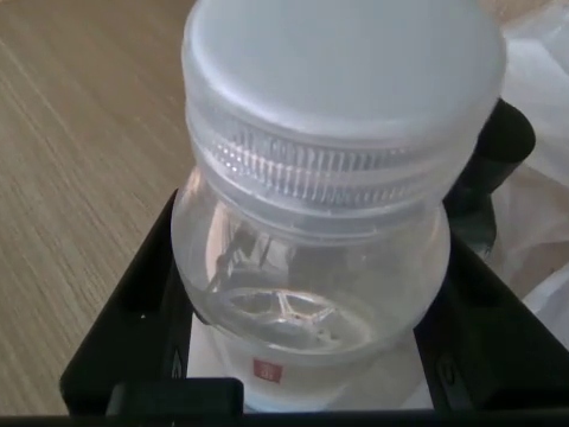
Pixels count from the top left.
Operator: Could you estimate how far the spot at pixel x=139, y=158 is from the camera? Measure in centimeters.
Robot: 28.4 cm
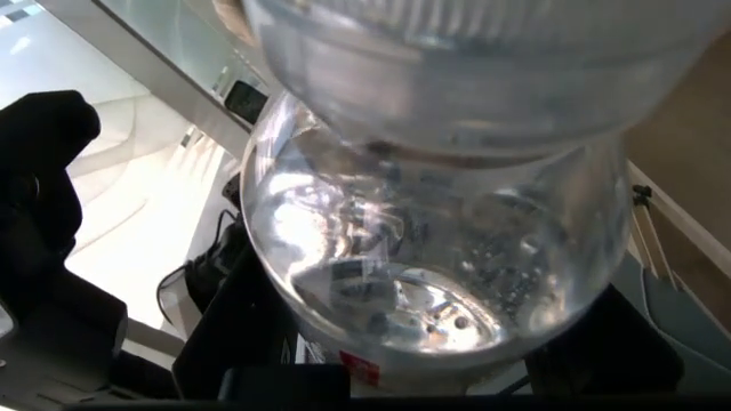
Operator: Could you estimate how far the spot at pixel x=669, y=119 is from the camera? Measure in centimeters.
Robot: 64.3 cm
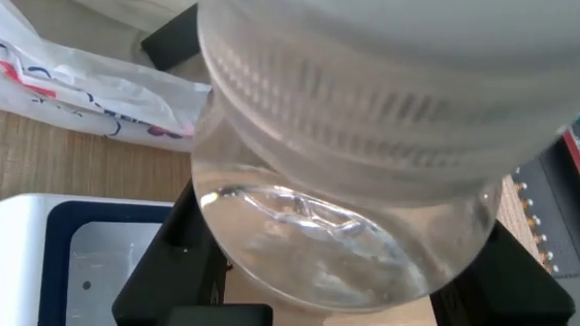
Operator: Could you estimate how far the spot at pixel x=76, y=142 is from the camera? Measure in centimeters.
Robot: 25.4 cm
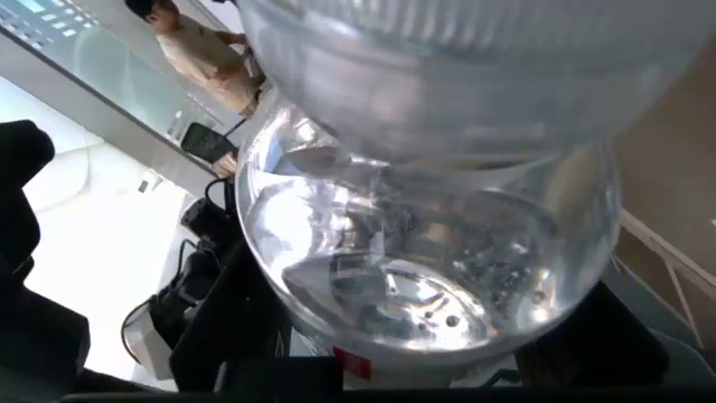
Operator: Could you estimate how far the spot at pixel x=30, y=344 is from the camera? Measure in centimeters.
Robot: 24.6 cm
